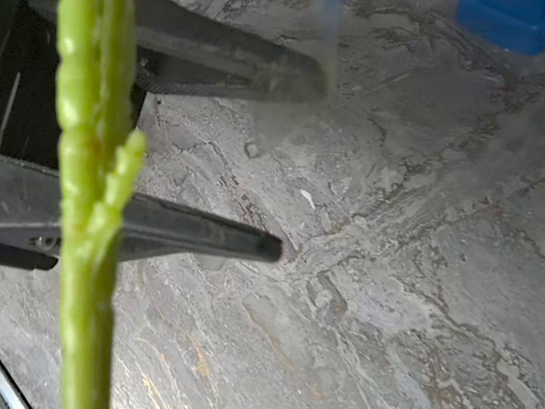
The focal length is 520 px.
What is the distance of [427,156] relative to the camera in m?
0.38

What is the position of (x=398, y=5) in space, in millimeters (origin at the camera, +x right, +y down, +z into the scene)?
(80, -131, 406)

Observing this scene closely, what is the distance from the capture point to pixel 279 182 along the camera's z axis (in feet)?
1.27

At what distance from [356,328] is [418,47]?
17.8cm

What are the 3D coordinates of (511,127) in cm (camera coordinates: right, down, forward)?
(12.9, -4.5, 37.1)

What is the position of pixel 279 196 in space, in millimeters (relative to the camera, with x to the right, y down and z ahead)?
(1, -6, 386)

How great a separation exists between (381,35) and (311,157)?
0.09m

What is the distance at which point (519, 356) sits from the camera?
1.110 feet

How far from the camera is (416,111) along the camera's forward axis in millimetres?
384

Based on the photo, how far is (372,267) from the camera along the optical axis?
363mm

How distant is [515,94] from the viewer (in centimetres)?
37.6

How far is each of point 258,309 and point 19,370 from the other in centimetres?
19.8

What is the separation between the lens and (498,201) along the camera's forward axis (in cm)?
36.1

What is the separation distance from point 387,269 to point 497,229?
6.0 cm

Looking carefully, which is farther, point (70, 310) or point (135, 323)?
point (135, 323)

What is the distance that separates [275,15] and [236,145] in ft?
0.34

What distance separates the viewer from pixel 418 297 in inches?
13.92

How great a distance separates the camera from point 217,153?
404 mm

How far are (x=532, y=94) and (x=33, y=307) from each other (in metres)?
0.37
